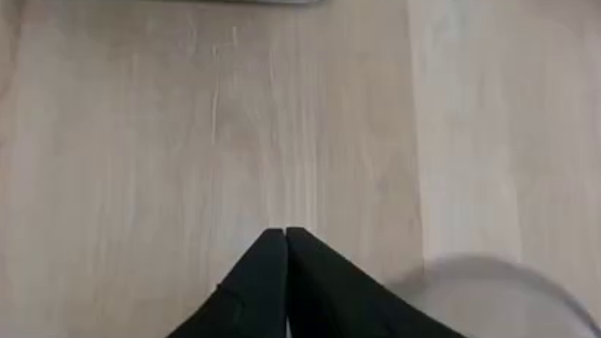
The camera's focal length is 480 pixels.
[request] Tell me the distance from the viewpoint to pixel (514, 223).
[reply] Somewhere near 23.0 centimetres.
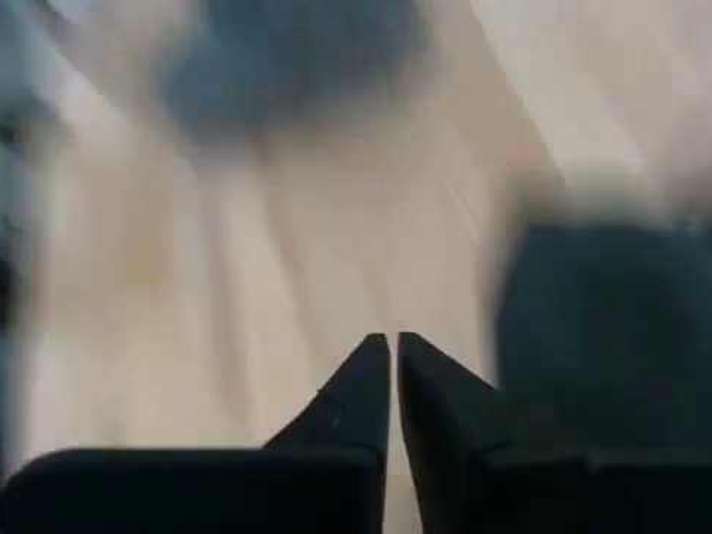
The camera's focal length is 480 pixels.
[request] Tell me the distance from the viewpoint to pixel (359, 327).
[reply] Somewhere near 32.5 centimetres.
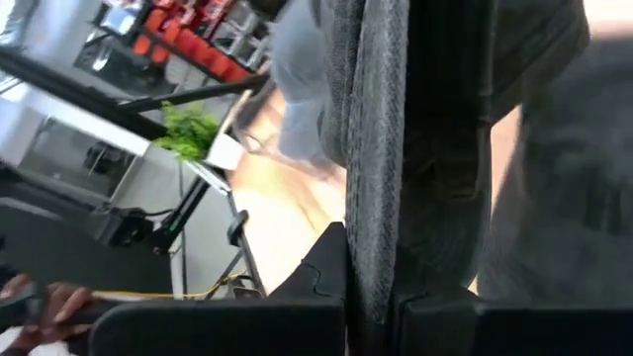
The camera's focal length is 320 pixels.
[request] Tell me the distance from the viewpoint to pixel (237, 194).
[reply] Somewhere near 62.5 centimetres.
